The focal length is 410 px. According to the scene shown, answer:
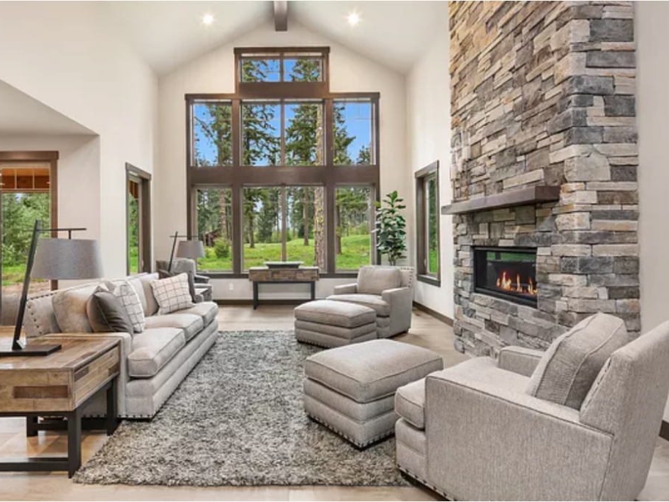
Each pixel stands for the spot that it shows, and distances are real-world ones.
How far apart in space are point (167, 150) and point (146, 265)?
87.2 inches

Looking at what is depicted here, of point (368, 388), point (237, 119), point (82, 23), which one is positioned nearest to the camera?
point (368, 388)

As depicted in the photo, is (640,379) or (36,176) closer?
(640,379)

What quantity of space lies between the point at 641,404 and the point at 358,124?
7.07m

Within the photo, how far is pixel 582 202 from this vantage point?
9.10ft

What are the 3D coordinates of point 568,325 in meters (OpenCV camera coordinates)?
(1.60, 0.51, 2.85)

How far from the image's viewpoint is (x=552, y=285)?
9.90 feet

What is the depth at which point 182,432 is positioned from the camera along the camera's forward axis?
2542 millimetres

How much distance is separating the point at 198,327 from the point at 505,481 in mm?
3035

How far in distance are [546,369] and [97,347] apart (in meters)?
2.44

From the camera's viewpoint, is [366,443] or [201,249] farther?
[201,249]

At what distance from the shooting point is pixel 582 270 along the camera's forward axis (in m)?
2.77

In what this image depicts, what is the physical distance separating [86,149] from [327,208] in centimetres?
413

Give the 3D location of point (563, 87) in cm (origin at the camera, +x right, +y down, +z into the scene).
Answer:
(158, -112, 286)

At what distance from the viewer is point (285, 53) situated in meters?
7.70

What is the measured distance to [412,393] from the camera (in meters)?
2.08

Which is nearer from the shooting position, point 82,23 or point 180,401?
point 180,401

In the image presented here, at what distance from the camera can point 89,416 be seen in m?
2.65

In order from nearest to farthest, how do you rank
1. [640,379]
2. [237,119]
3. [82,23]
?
[640,379] < [82,23] < [237,119]

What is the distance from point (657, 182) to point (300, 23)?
269 inches

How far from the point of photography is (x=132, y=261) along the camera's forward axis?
21.1ft

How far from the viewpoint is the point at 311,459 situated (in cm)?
225

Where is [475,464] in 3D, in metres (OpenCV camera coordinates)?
(0.60, 0.90, 1.75)
